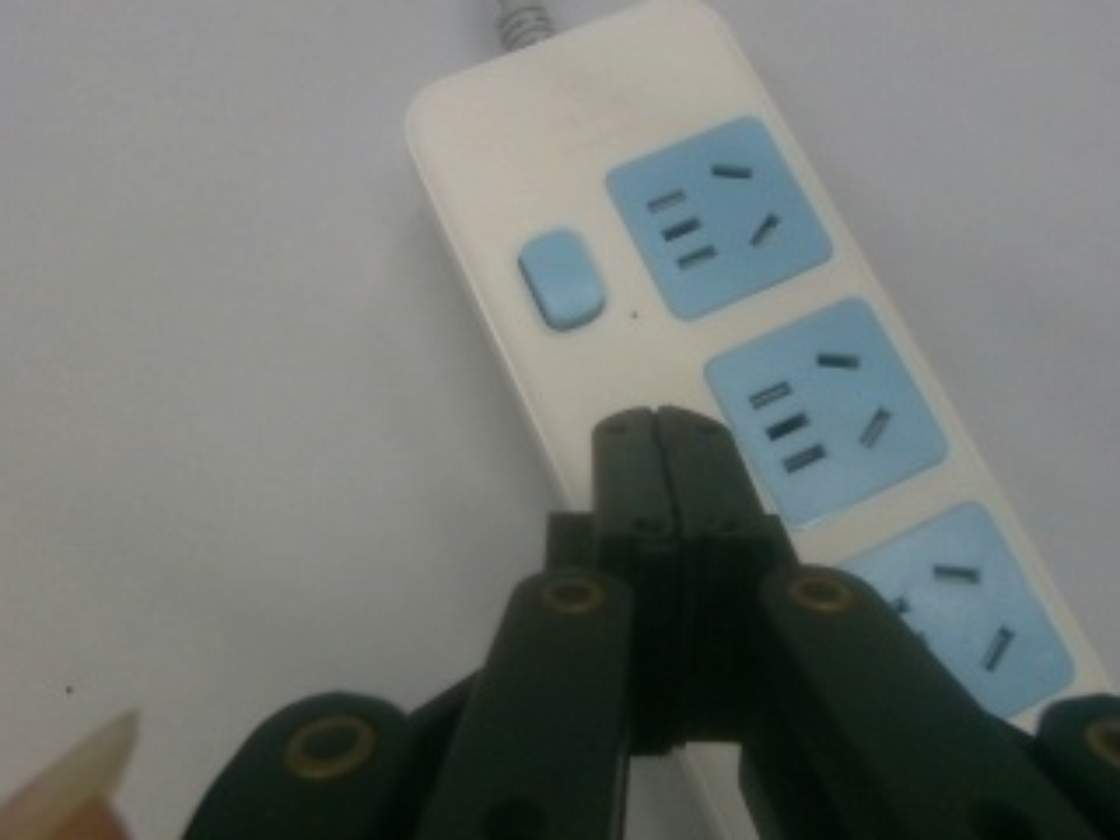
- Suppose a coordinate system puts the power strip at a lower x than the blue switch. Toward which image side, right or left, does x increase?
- Left.
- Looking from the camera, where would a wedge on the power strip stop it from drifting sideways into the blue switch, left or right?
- Left.
